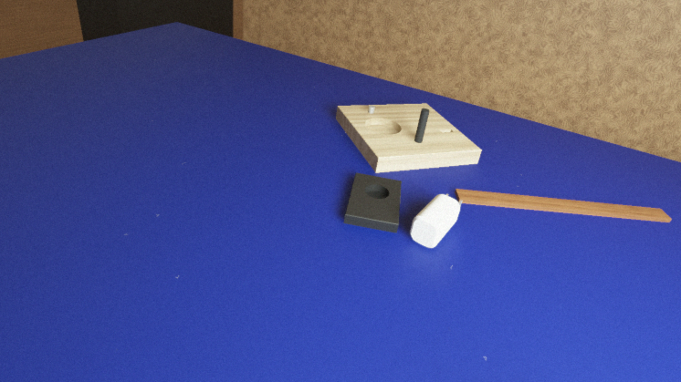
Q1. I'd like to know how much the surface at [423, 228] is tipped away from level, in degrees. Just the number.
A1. 90

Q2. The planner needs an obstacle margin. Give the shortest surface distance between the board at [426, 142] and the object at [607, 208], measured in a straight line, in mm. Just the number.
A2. 44

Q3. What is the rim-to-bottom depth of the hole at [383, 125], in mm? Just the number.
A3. 8

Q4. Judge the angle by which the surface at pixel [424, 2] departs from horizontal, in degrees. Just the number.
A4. 90

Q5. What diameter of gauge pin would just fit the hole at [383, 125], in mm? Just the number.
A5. 40

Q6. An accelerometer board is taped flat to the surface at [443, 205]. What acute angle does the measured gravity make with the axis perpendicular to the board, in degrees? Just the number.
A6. 2

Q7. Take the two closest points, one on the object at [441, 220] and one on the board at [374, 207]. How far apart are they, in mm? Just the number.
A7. 10

